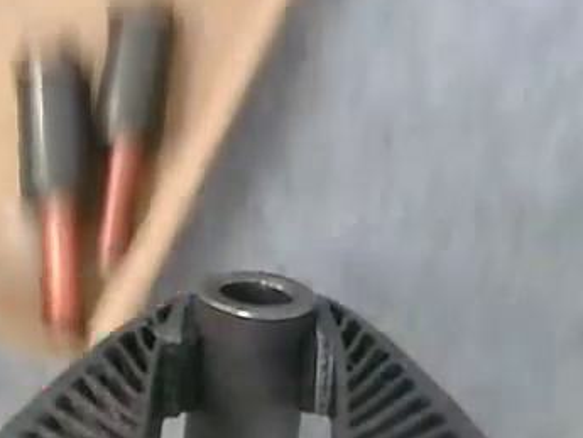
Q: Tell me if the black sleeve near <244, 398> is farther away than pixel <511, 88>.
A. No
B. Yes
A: A
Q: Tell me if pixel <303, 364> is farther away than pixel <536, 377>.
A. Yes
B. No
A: B
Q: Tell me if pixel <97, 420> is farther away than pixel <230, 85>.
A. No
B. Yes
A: A
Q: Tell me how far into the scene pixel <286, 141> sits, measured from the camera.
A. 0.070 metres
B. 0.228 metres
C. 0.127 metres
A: B
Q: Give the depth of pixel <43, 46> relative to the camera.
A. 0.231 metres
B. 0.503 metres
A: A
